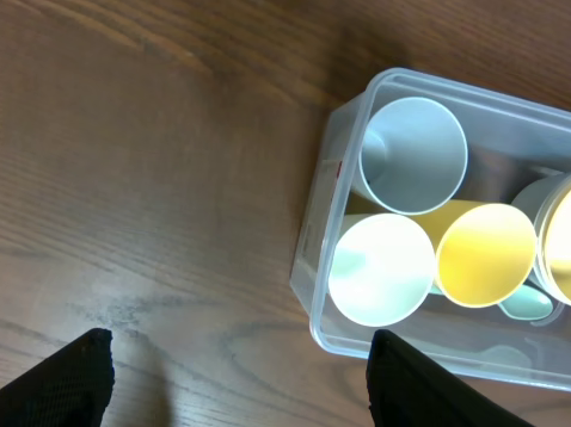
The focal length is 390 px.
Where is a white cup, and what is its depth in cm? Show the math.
Location: (384, 258)
Opposite edges: (368, 324), (398, 215)
Apparent span = sqrt((398 - 368)**2 + (324 - 215)**2) = 113 px
Actual span ~ 7.6 cm
Depth = focal length * actual span / apparent span = 390 * 7.6 / 113 = 26.2 cm
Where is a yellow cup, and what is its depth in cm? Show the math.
Location: (479, 231)
Opposite edges: (463, 201), (501, 300)
Apparent span = sqrt((501 - 463)**2 + (300 - 201)**2) = 106 px
Actual span ~ 7.4 cm
Depth = focal length * actual span / apparent span = 390 * 7.4 / 106 = 27.2 cm
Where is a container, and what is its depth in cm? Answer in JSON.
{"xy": [533, 141], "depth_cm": 30.3}
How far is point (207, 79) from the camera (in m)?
0.32
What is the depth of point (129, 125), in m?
0.31
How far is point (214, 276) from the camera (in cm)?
33.6
